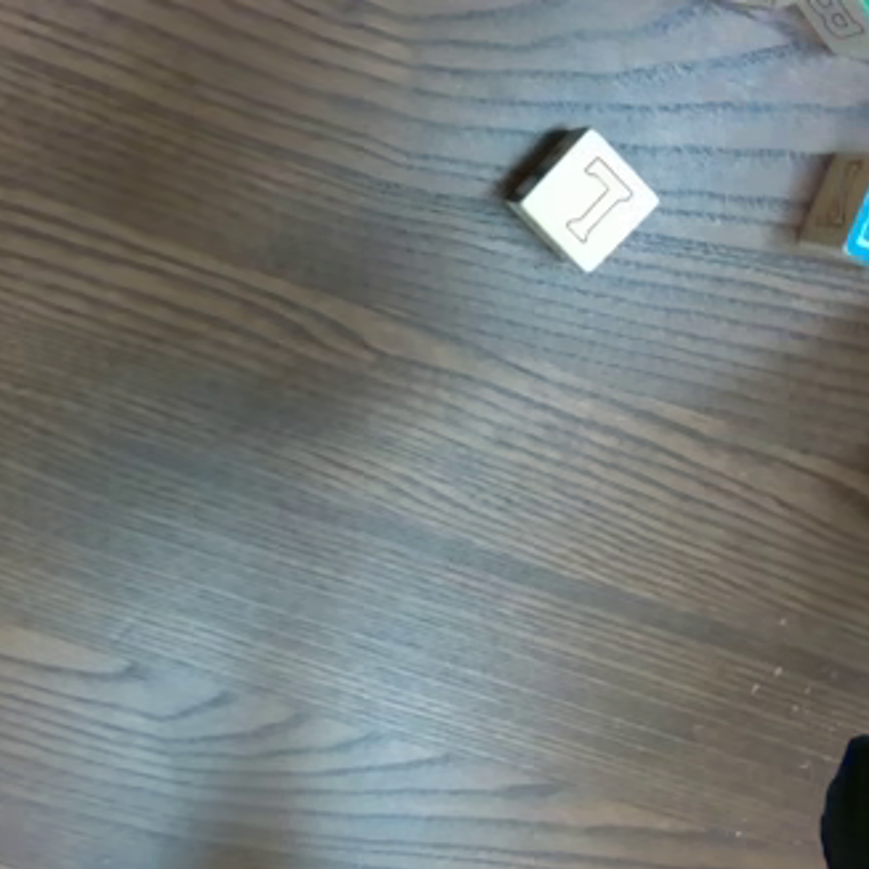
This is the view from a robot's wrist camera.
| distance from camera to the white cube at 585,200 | 25.3 cm |
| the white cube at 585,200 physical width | 3.1 cm |
